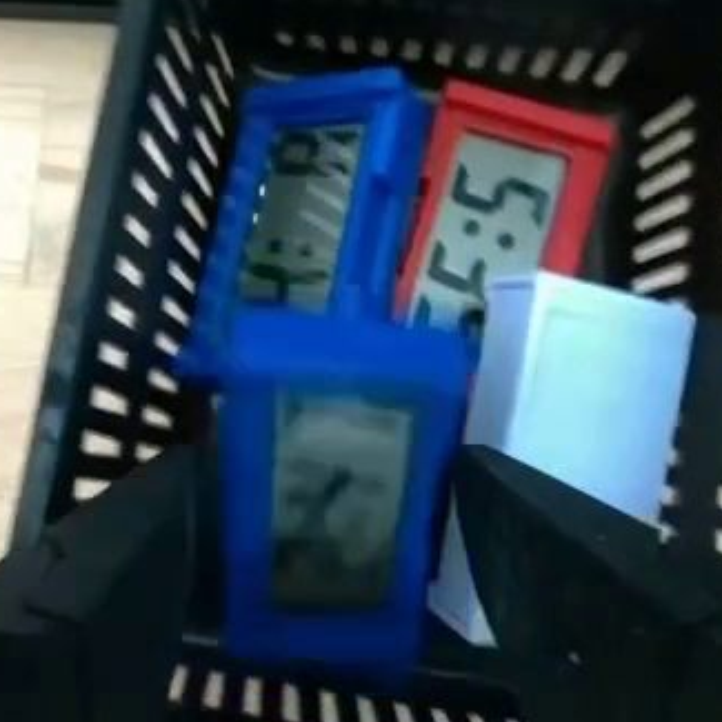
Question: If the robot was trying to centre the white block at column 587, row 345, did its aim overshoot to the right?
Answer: no

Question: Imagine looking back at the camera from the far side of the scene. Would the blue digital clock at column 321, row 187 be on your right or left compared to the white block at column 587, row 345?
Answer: right

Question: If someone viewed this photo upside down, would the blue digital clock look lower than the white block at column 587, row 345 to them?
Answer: yes

